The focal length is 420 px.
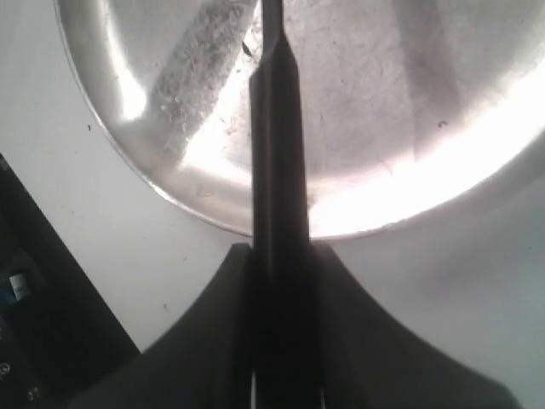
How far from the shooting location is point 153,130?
0.688 ft

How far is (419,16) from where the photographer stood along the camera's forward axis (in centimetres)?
15.2

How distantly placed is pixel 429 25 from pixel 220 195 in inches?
4.42

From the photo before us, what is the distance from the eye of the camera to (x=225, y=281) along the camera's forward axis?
98 mm

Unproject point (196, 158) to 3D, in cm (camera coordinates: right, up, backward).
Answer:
(-3.6, 1.3, -20.3)

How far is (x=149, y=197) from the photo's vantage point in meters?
0.227

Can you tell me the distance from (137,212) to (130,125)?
0.162 ft

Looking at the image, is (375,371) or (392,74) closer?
(375,371)

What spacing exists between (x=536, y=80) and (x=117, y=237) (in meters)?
0.212

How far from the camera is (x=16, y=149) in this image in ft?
0.897

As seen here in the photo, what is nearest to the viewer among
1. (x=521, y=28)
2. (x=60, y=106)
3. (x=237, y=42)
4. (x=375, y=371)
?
(x=375, y=371)

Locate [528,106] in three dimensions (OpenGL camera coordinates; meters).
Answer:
(0.084, 0.025, -0.139)

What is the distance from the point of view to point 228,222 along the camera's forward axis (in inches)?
7.58

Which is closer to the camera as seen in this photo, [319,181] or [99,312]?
[319,181]

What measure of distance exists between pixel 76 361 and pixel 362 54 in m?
0.260

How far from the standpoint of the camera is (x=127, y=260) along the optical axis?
0.239m

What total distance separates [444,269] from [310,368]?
3.27 inches

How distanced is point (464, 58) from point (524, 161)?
0.041 metres

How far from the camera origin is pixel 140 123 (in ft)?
0.693

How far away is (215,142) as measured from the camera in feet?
0.653

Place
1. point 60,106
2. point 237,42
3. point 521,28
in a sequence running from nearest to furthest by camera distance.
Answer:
1. point 521,28
2. point 237,42
3. point 60,106

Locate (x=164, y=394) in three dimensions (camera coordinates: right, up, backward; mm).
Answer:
(-15, -30, -60)
